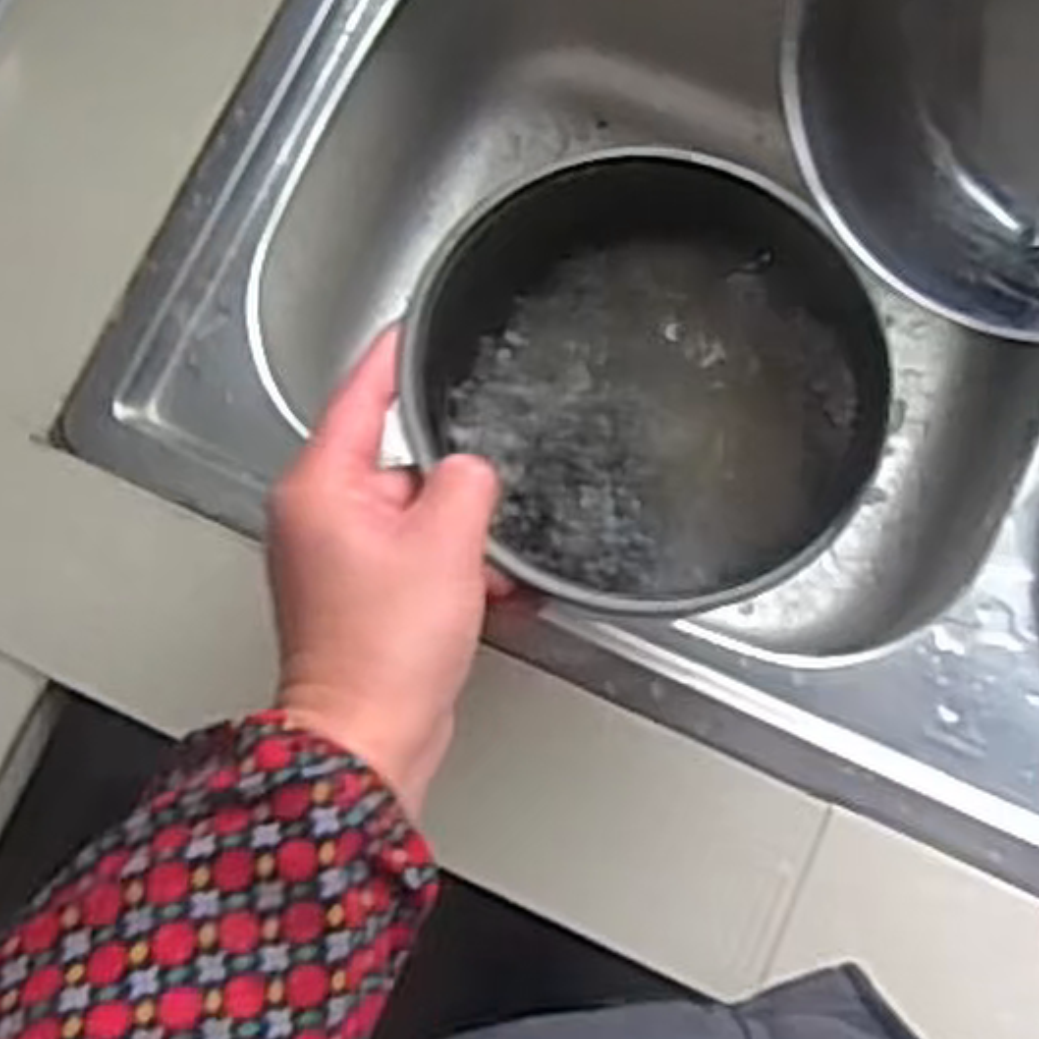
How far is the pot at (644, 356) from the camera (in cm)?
54.4
